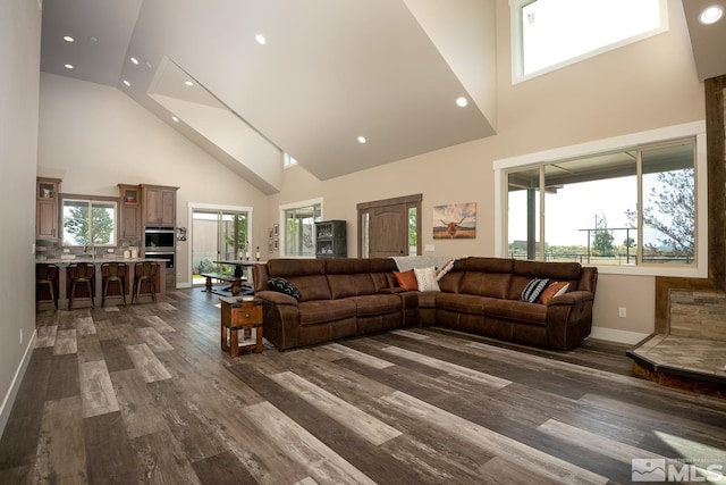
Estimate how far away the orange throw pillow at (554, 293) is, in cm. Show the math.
Edges: (540, 301), (570, 283)
Real size ≈ 41.3 cm
Apparent size = √((570 − 540)² + (301 − 283)²) = 35 px
Focal length ≈ 370 px
Distance from the camera = focal length × real size ÷ apparent size = 370 × 41.3 ÷ 35 = 436.6 cm
